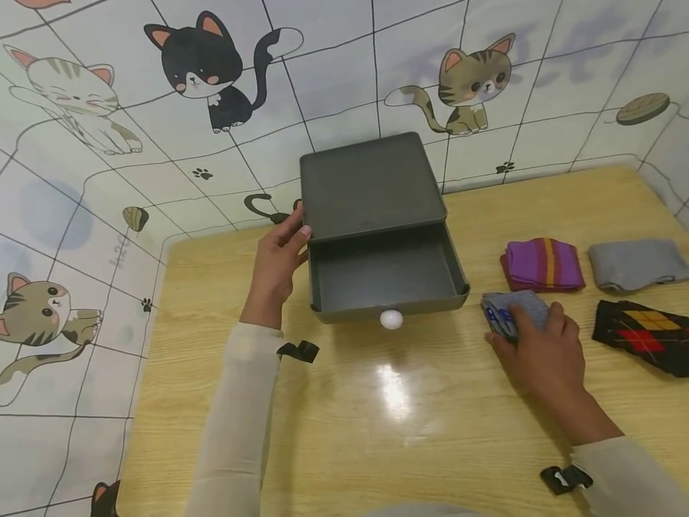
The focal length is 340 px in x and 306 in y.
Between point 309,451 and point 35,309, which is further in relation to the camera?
point 309,451

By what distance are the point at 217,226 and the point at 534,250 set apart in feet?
2.090

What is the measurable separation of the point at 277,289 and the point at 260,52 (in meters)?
0.339

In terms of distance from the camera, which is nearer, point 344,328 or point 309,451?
point 309,451

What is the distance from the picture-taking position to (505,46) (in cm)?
50.6

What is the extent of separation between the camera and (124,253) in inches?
24.51

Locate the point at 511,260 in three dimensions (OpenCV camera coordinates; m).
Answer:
(0.281, 0.004, 0.618)

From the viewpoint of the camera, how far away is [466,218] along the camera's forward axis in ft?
2.434

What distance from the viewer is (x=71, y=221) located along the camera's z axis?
51.2 centimetres

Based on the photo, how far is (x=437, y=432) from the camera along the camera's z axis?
52.0cm

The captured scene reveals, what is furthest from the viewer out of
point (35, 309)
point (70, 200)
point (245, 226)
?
point (245, 226)

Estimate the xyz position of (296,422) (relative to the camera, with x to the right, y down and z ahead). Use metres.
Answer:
(-0.079, 0.299, 0.553)

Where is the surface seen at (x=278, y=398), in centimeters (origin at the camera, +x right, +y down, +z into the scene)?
(-11.4, 26.7, 57.6)

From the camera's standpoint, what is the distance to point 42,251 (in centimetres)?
45.4

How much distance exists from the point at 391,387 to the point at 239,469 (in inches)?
10.63

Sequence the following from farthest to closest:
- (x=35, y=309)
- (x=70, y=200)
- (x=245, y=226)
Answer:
1. (x=245, y=226)
2. (x=70, y=200)
3. (x=35, y=309)

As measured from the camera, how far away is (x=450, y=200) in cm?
77.8

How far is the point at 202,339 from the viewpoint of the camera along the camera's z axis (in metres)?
0.644

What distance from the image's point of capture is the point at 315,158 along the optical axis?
1.869ft

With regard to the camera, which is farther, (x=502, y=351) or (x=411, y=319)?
(x=411, y=319)

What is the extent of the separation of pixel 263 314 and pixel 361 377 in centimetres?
23.5

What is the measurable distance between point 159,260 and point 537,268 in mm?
746

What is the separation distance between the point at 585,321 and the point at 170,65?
0.735 m
